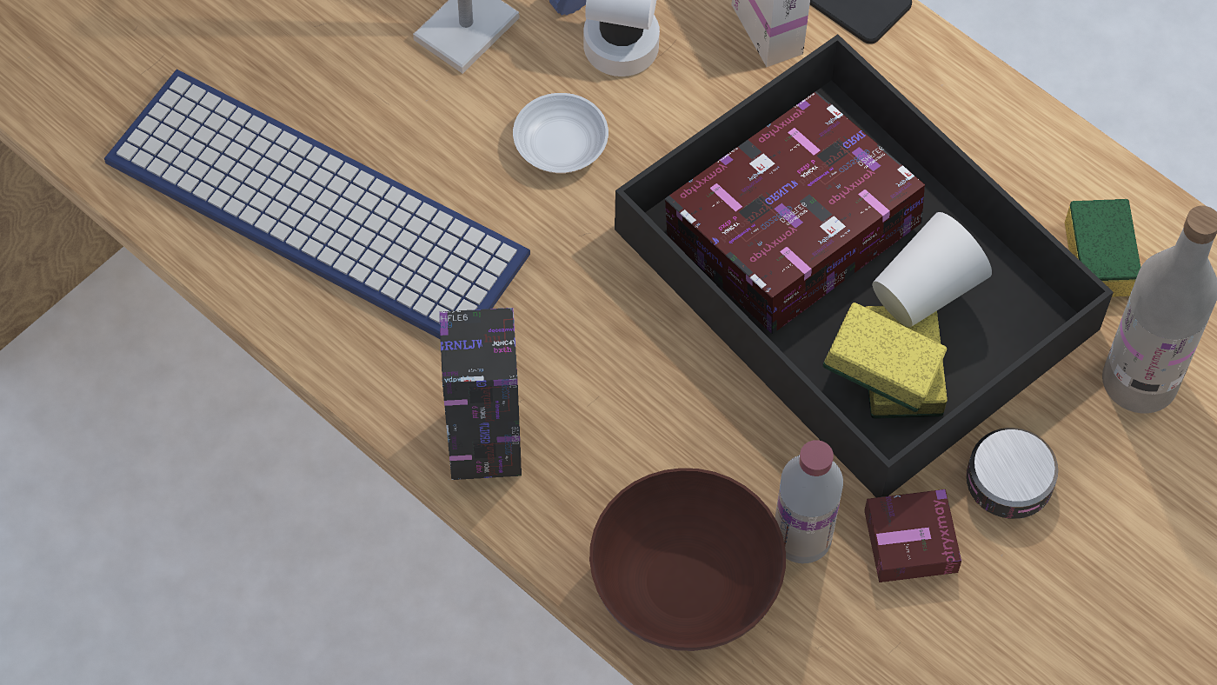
Query: Kindly provide the distance between the sponge at pixel (1105,242) and the bowl at pixel (688,559). Report lengths in m. Roughly is fine.
Result: 0.5
Query: How far is the box at pixel (912,535) from me, looking through this camera? Report lengths in m. Roughly is fine.
Result: 2.5
Query: Find the distance between the box at pixel (912,535) and point (841,380). Report lengths in m. Roughly is fine.
Result: 0.2
Query: How far would I have to move to get from point (492,434) to point (204,3) in a straight line? Report lengths in m. Roughly is fine.
Result: 0.7
Query: In this picture, how far from the camera is the bowl at pixel (688,559)? Report lengths in m. Roughly is fine.
Result: 2.5
Query: Please identify which of the sponge at pixel (1105,242) and point (58,564) is nearest the camera.
Result: sponge at pixel (1105,242)
Query: In this picture, how far from the camera is point (841,380)? Report lengths in m. Roughly is fine.
Result: 2.6
Query: How far does point (204,3) lie from the point of view of this shot? Report lengths in m. Roughly is fine.
Result: 2.8
